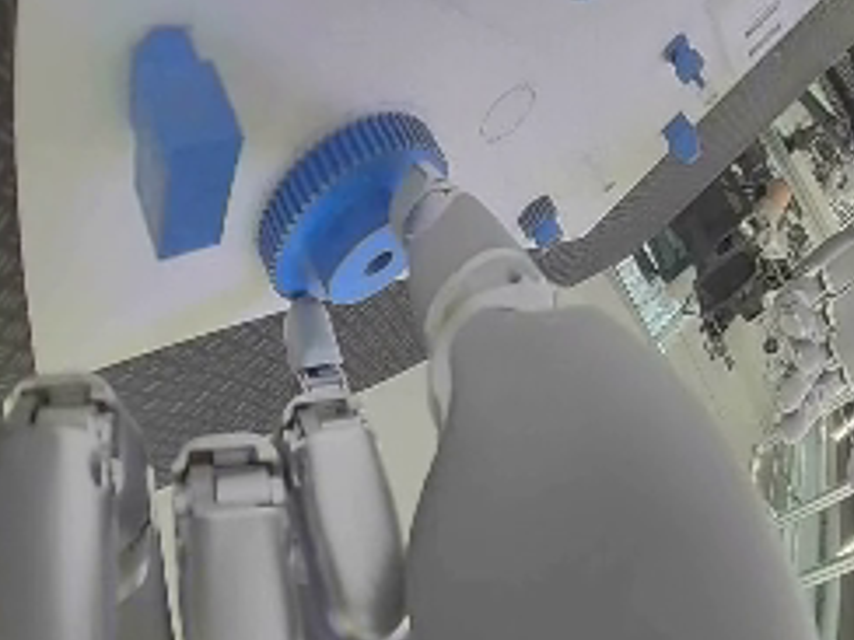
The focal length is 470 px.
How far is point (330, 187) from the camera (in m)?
0.114
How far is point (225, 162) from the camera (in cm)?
6.6
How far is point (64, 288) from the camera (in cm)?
9.2
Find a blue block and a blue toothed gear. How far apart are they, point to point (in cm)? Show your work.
Blue block: at (187, 127), depth: about 6.0 cm
Blue toothed gear: at (327, 229), depth: about 12.4 cm
Offset across the image: about 0.7 cm
Depth offset = 12.4 - 6.0 = 6.4 cm
Distance = sqrt(offset across the image^2 + depth offset^2) = sqrt(0.7^2 + 6.4^2) = 6.4 cm
